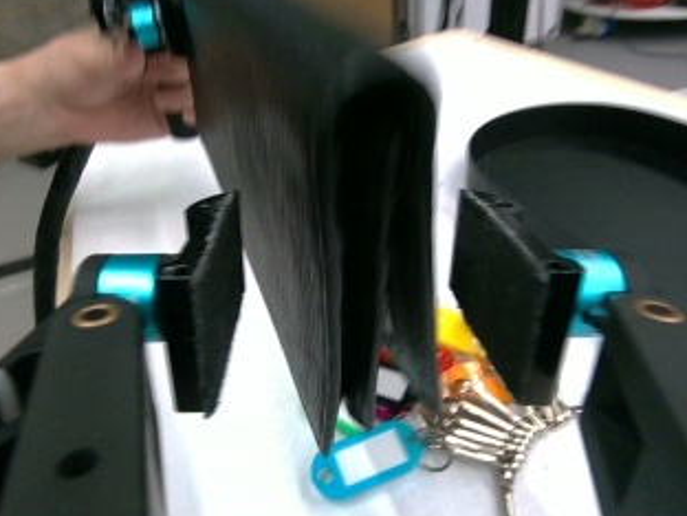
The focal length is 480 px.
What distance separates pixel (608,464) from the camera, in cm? 7.8 cm
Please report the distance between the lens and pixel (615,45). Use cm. 248.6 cm
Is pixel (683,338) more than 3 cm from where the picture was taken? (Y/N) Y
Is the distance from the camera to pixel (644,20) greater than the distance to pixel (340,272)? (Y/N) Y
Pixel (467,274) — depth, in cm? 11.1 cm
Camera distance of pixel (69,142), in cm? 33.2 cm
